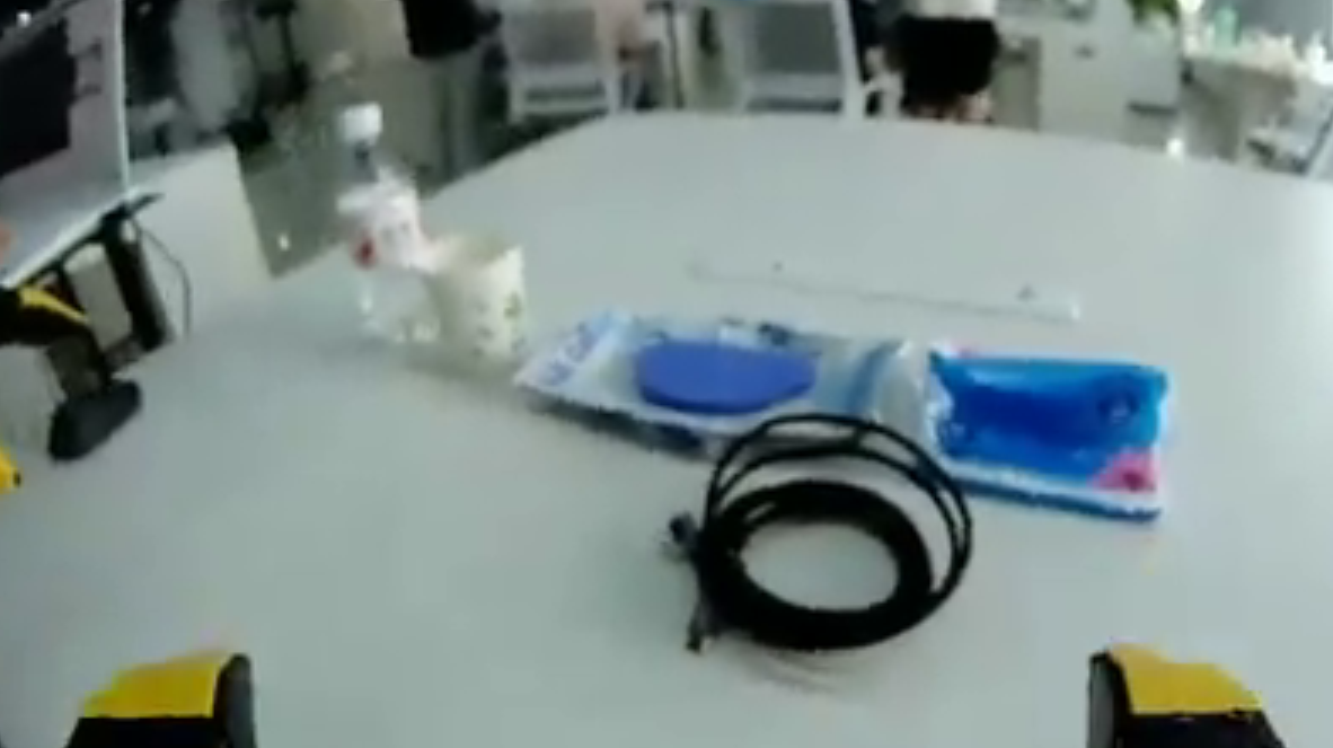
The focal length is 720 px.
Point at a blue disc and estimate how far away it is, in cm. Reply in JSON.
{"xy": [708, 380], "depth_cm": 40.5}
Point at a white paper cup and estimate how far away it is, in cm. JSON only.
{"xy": [475, 272], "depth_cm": 42.0}
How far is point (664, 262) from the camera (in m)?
0.590
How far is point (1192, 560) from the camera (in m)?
0.248
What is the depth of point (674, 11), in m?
3.395
